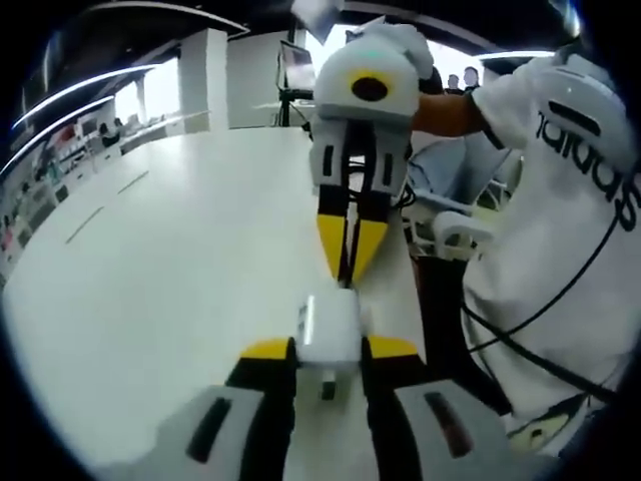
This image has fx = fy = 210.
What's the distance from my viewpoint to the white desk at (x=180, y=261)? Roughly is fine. 18 cm
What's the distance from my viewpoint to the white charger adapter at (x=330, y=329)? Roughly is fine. 10 cm
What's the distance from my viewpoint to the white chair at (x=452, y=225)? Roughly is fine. 43 cm
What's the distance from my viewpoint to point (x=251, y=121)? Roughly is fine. 417 cm
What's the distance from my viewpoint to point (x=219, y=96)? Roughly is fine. 329 cm
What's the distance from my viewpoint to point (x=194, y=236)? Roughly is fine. 21 cm
